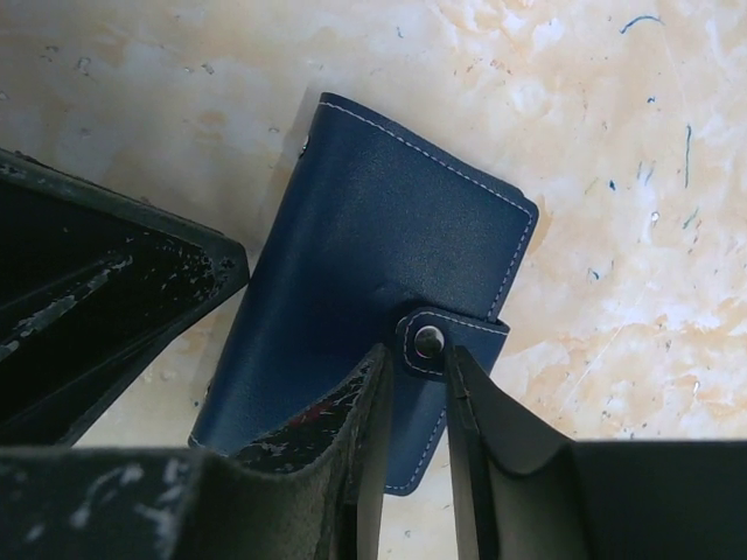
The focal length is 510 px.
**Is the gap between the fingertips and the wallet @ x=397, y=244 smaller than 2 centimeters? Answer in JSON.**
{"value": false}

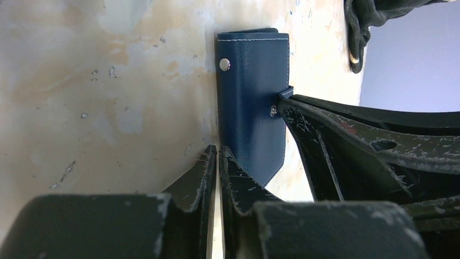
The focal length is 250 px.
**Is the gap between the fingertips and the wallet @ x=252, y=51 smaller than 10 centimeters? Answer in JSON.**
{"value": true}

